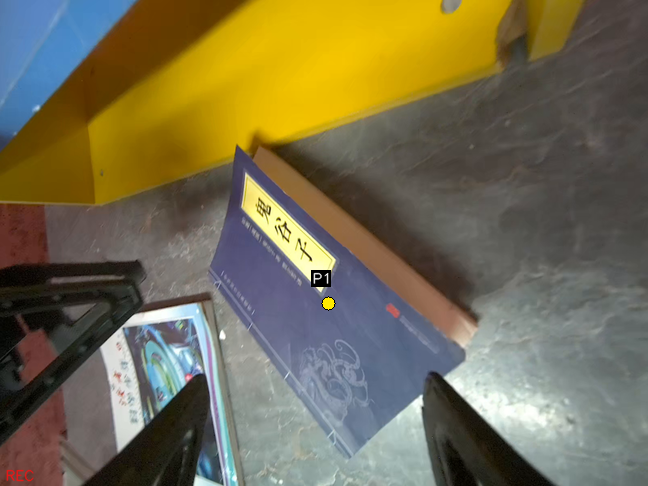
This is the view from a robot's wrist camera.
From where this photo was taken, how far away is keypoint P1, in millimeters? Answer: around 178 millimeters
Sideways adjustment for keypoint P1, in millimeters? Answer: right 12 millimeters
